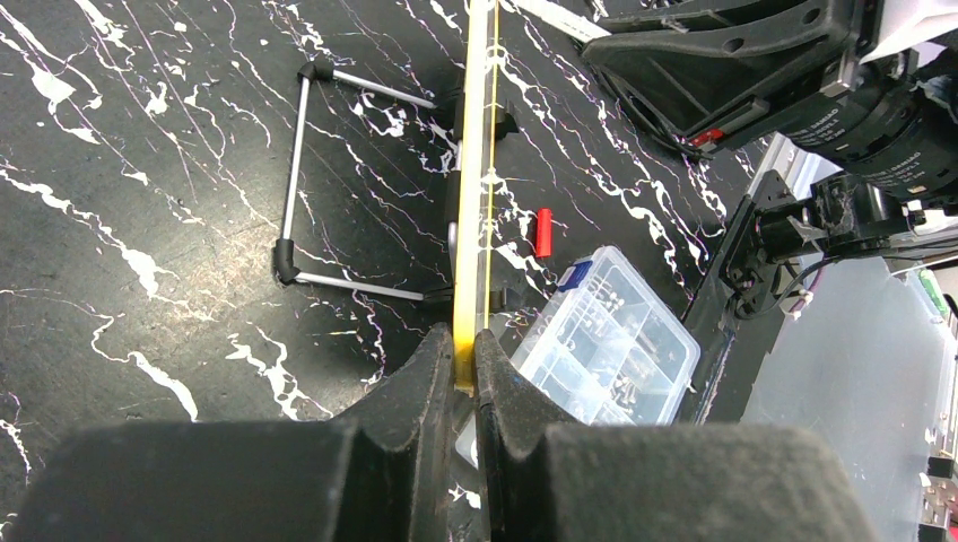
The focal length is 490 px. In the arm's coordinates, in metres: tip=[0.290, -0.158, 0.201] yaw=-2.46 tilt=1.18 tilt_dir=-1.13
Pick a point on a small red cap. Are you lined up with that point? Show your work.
Small red cap: pixel (542, 233)
Spot straight below the gripper: (317, 363)
Gap right in the picture ≈ 0.173 m
Gap up in the picture ≈ 0.112 m
Picture right, in the arm's axes = (cos(yaw), sin(yaw)) = (cos(-2.46), sin(-2.46)) = (-0.777, -0.630)
Picture up, in the arm's axes = (-sin(yaw), cos(yaw)) = (0.630, -0.777)
Move = gap right × picture right + gap up × picture up = 0.173 × (-0.777, -0.630) + 0.112 × (0.630, -0.777) = (-0.064, -0.196) m
Goal = tip + move = (0.290, -0.158) + (-0.064, -0.196) = (0.226, -0.354) m
Length of the move = √((-0.064)² + (-0.196)²) = 0.206 m
Lined up (within 0.02 m)? 0.206 ≥ 0.02, so no
